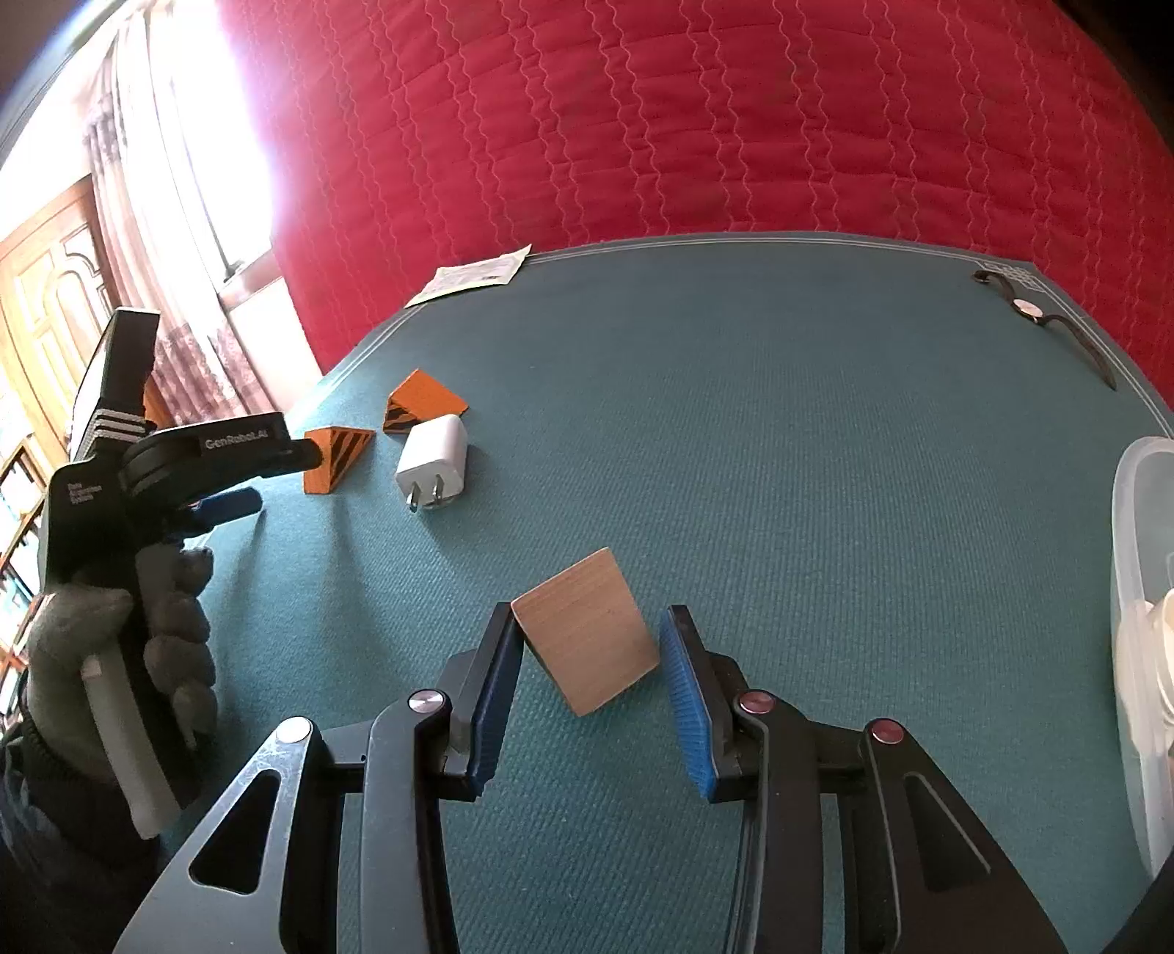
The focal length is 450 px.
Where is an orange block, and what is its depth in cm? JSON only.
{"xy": [422, 398], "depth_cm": 25.6}
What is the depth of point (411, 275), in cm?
60.1
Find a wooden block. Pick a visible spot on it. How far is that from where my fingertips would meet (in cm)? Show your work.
Where the fingertips would meet: at (592, 623), depth ≈ 12.9 cm
Wooden block: at (585, 627), depth ≈ 11.6 cm
Forward = object depth - fingertip depth = 11.6 - 12.9 = -1.3 cm
Right of the fingertips ≈ -0.2 cm
Down from the fingertips ≈ -0.3 cm
Total distance = sqrt(forward^2 + right^2 + down^2) = sqrt((-1.3)^2 + (-0.2)^2 + (-0.3)^2) = 1.3 cm
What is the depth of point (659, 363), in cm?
25.2
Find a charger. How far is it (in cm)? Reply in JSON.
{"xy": [430, 475], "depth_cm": 19.8}
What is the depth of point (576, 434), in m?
0.223
